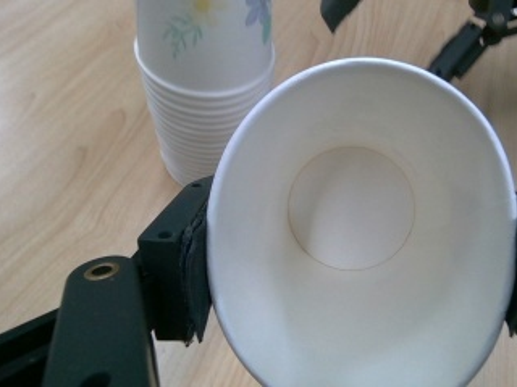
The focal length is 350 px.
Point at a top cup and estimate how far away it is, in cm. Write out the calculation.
Pixel: (205, 49)
Edges: (139, 45), (272, 45)
Apparent size = 272 - 139 = 133 px
True size ≈ 6.2 cm
Distance from the camera = focal length * true size / apparent size = 350 * 6.2 / 133 = 16.3 cm
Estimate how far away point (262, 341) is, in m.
0.082
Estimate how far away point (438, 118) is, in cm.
8.5
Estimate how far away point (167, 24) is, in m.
0.145
